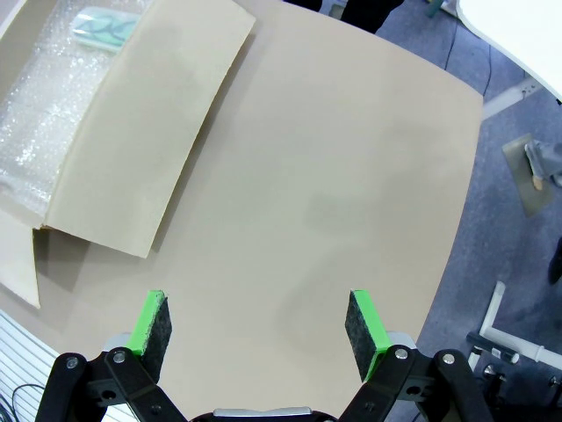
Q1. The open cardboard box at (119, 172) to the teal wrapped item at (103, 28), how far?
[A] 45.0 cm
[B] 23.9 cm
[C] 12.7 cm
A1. B

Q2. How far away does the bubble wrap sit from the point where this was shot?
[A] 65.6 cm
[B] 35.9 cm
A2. B

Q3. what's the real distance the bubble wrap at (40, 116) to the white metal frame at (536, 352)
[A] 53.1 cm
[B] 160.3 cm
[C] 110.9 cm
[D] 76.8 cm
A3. B

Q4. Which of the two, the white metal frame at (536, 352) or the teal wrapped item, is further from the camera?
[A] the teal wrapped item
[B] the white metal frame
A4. B

